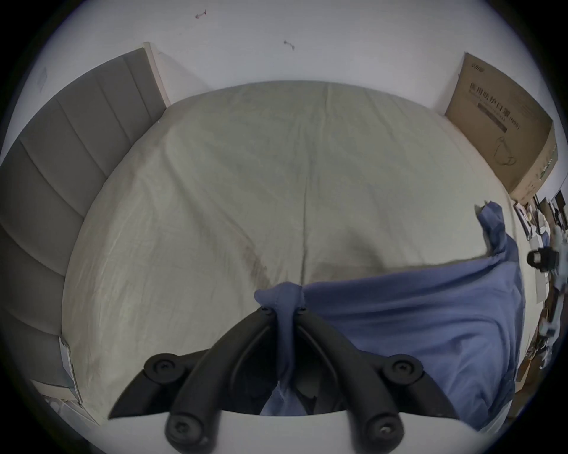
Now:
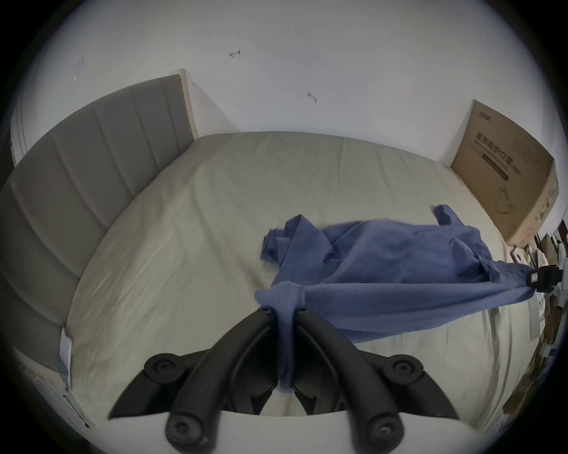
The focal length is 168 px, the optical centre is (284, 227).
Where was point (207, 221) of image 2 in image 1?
[177, 175]
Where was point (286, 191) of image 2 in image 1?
[264, 130]
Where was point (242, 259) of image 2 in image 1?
[214, 206]
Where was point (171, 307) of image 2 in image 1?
[142, 277]
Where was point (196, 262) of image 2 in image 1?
[165, 220]
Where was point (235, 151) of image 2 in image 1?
[208, 106]
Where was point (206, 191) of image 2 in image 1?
[176, 147]
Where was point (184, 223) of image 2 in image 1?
[153, 183]
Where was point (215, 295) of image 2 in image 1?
[185, 252]
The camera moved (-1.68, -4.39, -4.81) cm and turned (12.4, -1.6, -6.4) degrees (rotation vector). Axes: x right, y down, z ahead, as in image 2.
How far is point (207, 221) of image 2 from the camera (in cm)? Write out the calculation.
Same point in image 1: (177, 175)
Lens distortion: too large to triangulate
Depth ≈ 31.6 cm
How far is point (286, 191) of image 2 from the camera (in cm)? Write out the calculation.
Same point in image 1: (264, 130)
Lens distortion: too large to triangulate
Depth ≈ 37.9 cm
